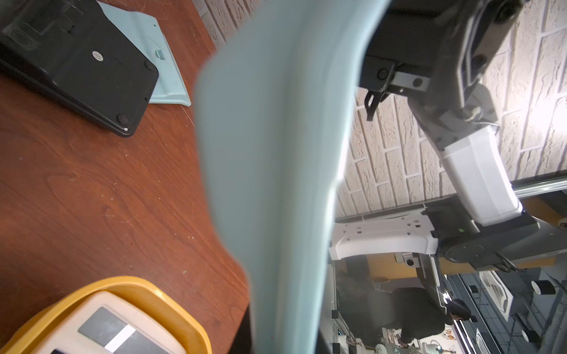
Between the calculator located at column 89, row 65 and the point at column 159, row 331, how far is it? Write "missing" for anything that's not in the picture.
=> 26.1 cm.
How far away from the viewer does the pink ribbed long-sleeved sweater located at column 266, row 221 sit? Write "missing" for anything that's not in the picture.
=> missing
